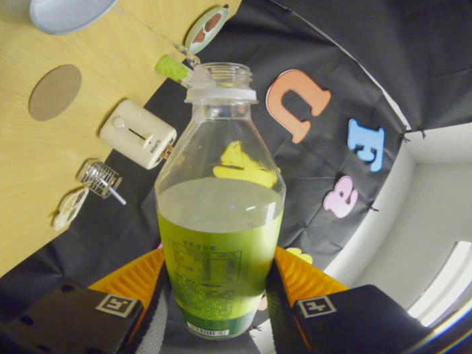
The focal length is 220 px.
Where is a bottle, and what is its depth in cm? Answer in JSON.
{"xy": [220, 184], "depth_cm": 9.3}
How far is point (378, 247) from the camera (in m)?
1.272
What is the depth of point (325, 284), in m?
0.085
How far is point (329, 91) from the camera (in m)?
0.877
